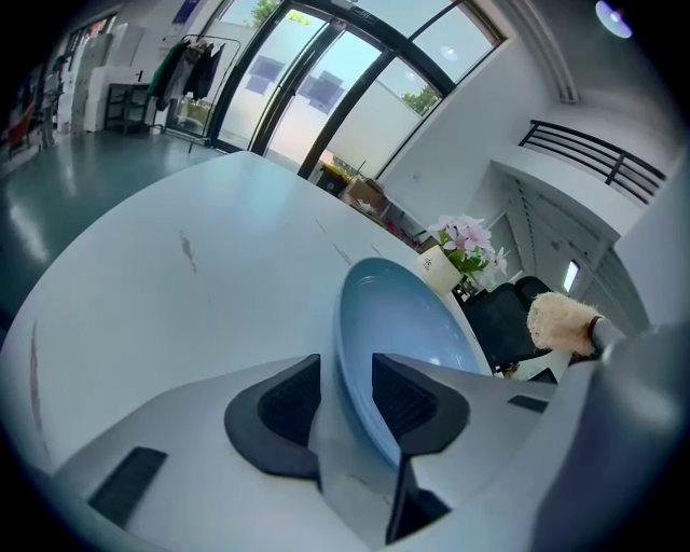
What is the distance between the camera and the surface at (361, 146) in feet? -> 6.4 ft.
Give the 3D distance separating the surface at (395, 215) and the surface at (403, 169). Measure in feet. -> Around 2.2 ft.
From this vantage point, how far off is the surface at (426, 219) in feet? -> It's about 8.1 ft away.
Which is farther out, the surface at (486, 221) or the surface at (443, 183)? -> I think the surface at (486, 221).
Is the surface at (319, 159) more than 20 ft from where the picture was taken? Reply YES or NO. -> NO
How far does the camera sit from the surface at (403, 169) in feet? -> It's roughly 6.4 ft from the lens.
